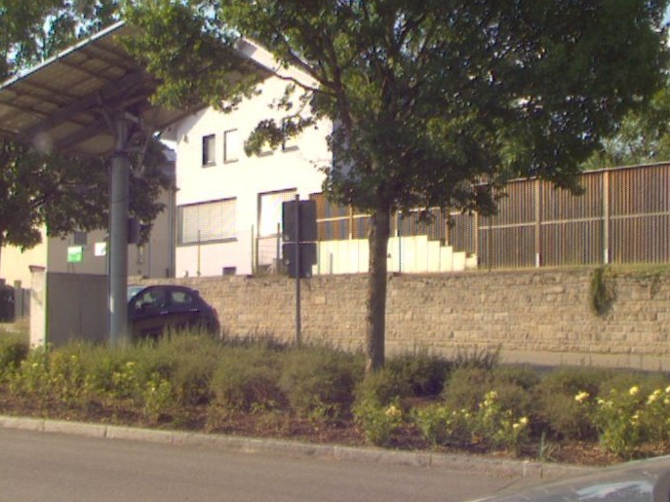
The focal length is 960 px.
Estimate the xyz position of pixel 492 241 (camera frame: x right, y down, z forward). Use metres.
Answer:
(4.62, -0.25, 28.82)

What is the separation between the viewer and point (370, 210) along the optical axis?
10.8 metres

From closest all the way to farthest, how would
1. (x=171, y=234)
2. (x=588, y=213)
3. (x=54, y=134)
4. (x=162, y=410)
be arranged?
(x=162, y=410), (x=54, y=134), (x=588, y=213), (x=171, y=234)

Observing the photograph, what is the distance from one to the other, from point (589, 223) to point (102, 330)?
51.1 ft

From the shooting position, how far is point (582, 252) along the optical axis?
26.9 meters

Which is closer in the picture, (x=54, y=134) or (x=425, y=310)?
(x=54, y=134)

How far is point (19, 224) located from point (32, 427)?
7.71 meters

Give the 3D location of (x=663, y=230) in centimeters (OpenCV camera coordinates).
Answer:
(837, -47, 2540)

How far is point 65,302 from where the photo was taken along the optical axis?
15.3 metres

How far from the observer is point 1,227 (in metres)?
18.3

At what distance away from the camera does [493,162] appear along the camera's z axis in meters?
11.3

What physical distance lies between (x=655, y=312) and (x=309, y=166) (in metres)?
18.1

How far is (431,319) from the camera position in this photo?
27.5m

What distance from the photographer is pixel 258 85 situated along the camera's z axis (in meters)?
11.6

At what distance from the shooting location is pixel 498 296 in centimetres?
2605

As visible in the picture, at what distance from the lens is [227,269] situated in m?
41.7

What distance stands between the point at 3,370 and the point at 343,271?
1994 centimetres

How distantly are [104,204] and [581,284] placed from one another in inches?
483

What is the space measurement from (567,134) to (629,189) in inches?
667

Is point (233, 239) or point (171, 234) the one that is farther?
point (171, 234)

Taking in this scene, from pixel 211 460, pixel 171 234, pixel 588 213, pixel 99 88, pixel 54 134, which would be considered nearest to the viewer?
pixel 211 460

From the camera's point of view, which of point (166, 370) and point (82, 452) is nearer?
point (82, 452)

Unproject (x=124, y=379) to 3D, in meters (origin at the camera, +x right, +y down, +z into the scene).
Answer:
(-2.57, 1.51, 11.45)
